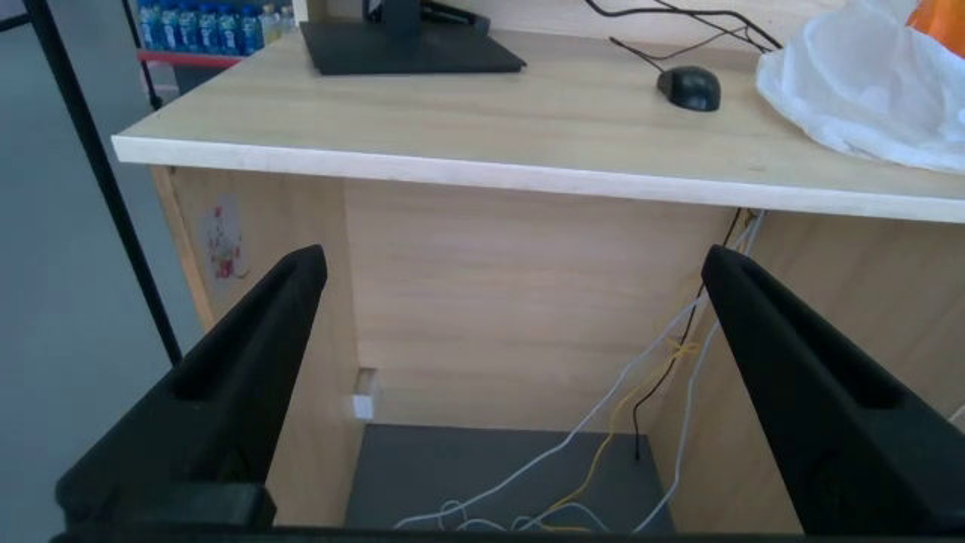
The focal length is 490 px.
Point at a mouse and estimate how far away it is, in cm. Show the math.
Location: (688, 83)
Endpoints: (658, 88), (719, 88)
Apparent size = 719 - 658 = 61 px
Real size ≈ 6.1 cm
Distance from the camera = focal length * real size / apparent size = 490 * 6.1 / 61 = 49.0 cm
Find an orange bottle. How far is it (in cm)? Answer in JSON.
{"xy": [940, 24], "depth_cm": 44.0}
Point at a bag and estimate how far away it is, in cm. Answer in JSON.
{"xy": [863, 82], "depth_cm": 41.1}
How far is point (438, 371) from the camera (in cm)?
115.9
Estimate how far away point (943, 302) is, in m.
0.56
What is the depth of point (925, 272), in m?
0.58
